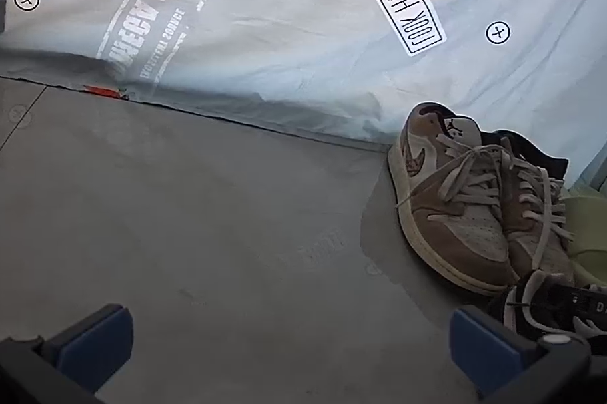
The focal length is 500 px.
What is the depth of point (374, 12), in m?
0.502
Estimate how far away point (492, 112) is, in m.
0.600
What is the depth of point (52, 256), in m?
0.320
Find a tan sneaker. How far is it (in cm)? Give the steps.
Location: (445, 177)
Endpoints: (398, 204), (499, 195)
Size in the image = √((499 - 398)² + (204 - 195)²) = 101 px
Physical size ≈ 10.2 cm
Distance = focal length · physical size / size in the image = 500 · 10.2 / 101 = 50.5 cm
